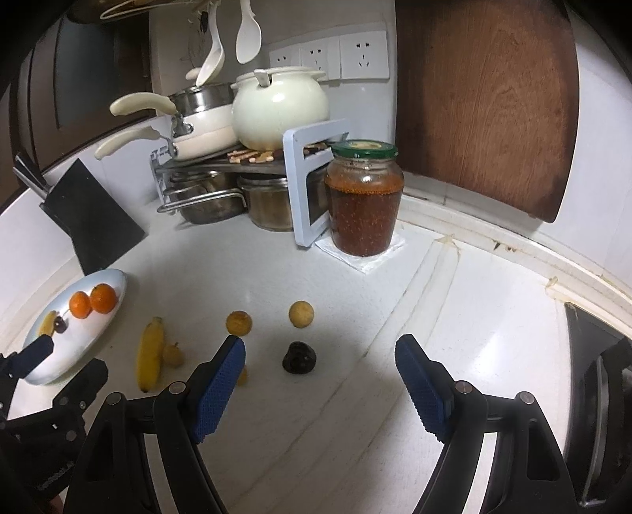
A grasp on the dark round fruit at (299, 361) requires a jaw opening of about 2.7 cm.
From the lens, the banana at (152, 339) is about 21.2 cm away.
